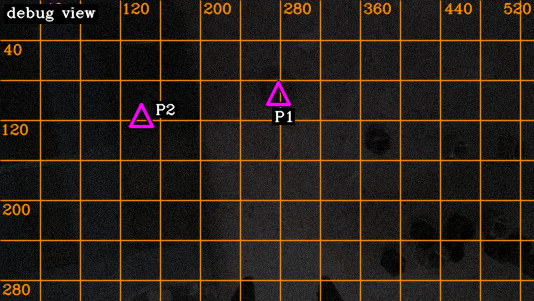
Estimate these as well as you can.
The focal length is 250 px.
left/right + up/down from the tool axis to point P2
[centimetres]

That's 10.3 cm left and 2.2 cm up.

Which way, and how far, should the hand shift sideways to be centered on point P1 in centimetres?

Probably 0.4 cm left.

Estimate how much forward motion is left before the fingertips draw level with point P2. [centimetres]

That'd be 11.2 cm.

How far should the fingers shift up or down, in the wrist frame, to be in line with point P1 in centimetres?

Point P1 is 3.1 cm up.

